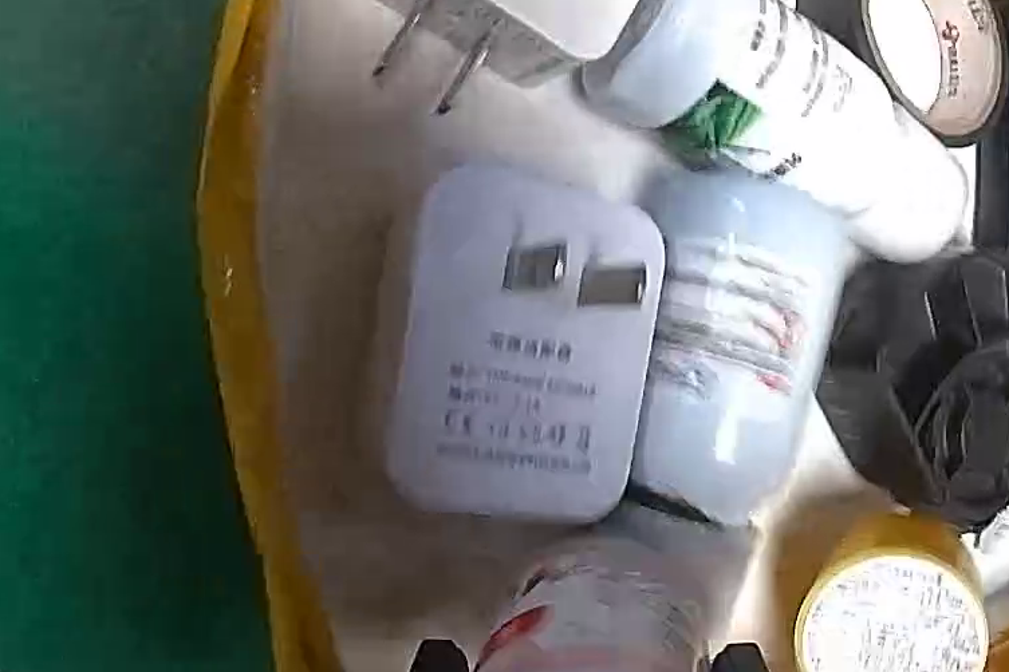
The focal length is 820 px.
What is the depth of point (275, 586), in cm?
9.1
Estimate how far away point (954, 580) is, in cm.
14.8
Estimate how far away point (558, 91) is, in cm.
13.4
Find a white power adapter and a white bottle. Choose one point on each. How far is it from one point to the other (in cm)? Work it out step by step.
White power adapter: pixel (533, 277), depth ≈ 11.5 cm
White bottle: pixel (705, 36), depth ≈ 11.9 cm
Gap across the image ≈ 4.9 cm
Depth gap = 11.9 - 11.5 = 0.4 cm
Total distance = √(gap across the image² + depth gap²) = √(4.9² + 0.4²) = 4.9 cm
